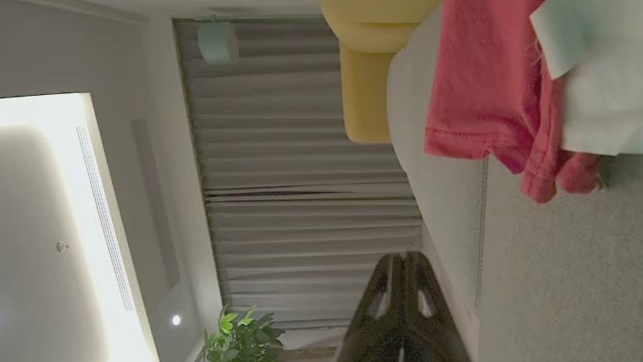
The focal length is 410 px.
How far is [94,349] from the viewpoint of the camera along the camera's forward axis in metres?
3.094

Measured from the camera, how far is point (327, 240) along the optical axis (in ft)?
13.264

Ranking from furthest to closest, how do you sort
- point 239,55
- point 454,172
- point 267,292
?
1. point 267,292
2. point 239,55
3. point 454,172

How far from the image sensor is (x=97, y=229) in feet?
10.542

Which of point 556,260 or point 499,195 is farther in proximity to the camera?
point 499,195

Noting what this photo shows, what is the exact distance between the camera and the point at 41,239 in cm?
278.4

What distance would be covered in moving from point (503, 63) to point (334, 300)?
4.173 metres

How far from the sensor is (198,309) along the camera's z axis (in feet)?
14.158

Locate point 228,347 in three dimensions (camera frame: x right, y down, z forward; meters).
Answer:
(-0.761, 1.366, 3.411)

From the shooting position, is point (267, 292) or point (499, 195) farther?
point (267, 292)

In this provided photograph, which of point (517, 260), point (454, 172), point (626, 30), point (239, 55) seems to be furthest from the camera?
point (239, 55)

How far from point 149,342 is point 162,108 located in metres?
1.955

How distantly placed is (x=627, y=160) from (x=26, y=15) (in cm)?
315.7

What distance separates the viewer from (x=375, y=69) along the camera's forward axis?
2730 millimetres

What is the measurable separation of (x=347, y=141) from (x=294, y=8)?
1.127 m

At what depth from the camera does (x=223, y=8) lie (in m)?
3.321

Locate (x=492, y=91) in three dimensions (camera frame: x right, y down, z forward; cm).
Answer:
(9.0, -4.8, 21.3)

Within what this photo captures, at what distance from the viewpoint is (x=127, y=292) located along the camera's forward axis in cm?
335.1

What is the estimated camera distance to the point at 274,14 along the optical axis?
3.513 m

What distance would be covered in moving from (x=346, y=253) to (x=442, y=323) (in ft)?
13.256

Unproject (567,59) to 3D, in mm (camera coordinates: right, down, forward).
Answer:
(92, -47, 146)

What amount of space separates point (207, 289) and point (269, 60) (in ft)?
7.422

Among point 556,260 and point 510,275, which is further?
point 510,275
